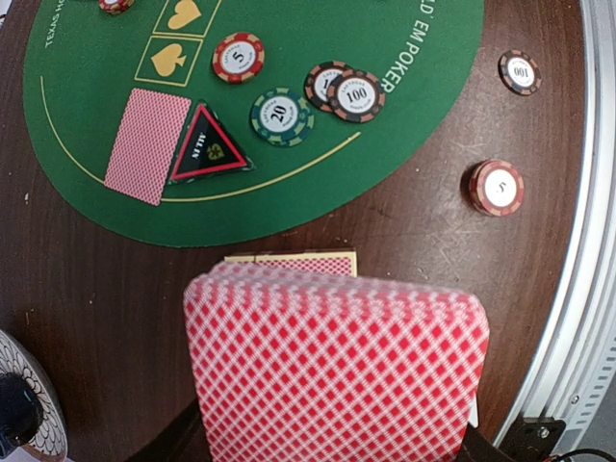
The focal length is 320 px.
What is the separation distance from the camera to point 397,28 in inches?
8.14

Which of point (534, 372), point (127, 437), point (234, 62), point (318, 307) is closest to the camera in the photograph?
point (318, 307)

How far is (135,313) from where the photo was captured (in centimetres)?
25.2

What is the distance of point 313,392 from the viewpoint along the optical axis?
0.200ft

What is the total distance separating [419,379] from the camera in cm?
5.6

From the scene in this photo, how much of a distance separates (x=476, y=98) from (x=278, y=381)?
241mm

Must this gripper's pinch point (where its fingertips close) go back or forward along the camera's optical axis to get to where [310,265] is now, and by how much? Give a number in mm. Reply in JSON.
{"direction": "forward", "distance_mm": 122}

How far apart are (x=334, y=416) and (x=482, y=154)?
22.2 cm

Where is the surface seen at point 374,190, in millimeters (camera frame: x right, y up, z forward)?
(42, 36, 226)

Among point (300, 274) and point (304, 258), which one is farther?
point (304, 258)

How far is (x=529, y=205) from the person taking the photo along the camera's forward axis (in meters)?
0.22

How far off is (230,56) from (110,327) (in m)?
0.26

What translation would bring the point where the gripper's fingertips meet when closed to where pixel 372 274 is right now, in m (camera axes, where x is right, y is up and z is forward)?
(0.040, 0.028, 0.140)

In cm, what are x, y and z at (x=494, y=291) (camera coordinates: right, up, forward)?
(14.1, -4.0, 22.8)

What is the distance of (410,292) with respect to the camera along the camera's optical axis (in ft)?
0.20

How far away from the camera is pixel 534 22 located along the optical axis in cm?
19.6

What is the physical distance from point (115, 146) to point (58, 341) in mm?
224

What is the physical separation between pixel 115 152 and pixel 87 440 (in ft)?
1.15

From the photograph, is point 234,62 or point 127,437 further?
point 127,437

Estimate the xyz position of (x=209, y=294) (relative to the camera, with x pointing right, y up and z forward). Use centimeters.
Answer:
(-2.2, -1.1, 6.4)

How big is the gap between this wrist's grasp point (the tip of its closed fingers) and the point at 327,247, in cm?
14.8

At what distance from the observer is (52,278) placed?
257mm

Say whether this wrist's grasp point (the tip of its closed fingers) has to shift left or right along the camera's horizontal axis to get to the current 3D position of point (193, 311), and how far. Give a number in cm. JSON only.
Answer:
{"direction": "left", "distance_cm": 2.7}

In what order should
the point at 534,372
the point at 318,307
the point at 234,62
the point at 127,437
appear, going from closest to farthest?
1. the point at 318,307
2. the point at 234,62
3. the point at 534,372
4. the point at 127,437

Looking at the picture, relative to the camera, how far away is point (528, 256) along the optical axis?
8.76 inches

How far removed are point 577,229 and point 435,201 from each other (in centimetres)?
13.8
